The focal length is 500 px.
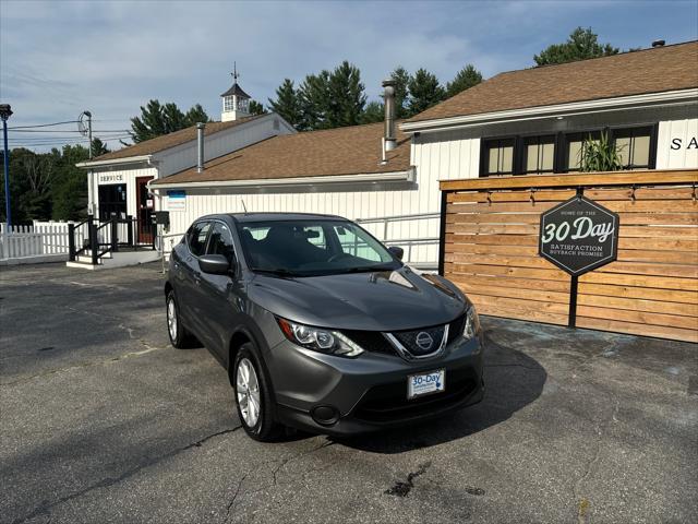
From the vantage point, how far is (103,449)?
3.46 meters

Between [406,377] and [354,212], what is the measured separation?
32.4ft

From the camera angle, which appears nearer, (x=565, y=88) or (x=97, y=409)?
(x=97, y=409)

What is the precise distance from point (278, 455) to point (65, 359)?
11.4 ft

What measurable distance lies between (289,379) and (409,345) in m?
0.79

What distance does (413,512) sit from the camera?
2748mm

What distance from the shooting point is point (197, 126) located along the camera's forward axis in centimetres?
1861

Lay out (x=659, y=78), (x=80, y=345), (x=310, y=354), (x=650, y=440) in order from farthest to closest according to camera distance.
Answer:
(x=659, y=78), (x=80, y=345), (x=650, y=440), (x=310, y=354)

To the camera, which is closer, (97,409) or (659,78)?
(97,409)

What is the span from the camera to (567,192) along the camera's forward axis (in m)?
6.73

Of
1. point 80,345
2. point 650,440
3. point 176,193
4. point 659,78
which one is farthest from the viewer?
point 176,193

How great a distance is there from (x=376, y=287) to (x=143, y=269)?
1236cm

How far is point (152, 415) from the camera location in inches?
159

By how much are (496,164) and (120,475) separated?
924 centimetres

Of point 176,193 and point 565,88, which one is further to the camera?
point 176,193

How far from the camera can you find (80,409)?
13.7 ft

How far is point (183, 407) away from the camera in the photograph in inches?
165

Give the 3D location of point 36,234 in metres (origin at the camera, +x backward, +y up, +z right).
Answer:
(-15.87, 0.88, -9.86)

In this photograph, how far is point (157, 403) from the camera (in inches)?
169

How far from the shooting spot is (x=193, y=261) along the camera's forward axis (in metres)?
5.22

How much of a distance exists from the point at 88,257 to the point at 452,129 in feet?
36.2

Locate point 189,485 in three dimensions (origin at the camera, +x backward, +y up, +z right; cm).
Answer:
(-300, -133, -95)

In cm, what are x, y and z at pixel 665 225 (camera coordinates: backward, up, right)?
(-602, 44, 379)
